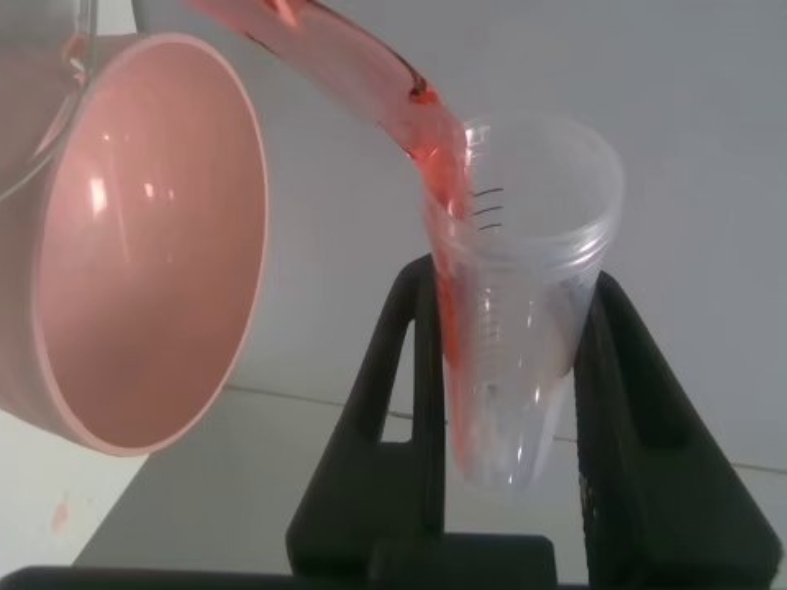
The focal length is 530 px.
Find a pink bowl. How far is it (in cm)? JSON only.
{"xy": [100, 269], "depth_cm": 22.0}
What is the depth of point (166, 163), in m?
0.231
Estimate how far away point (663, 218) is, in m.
0.292
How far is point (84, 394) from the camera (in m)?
0.197
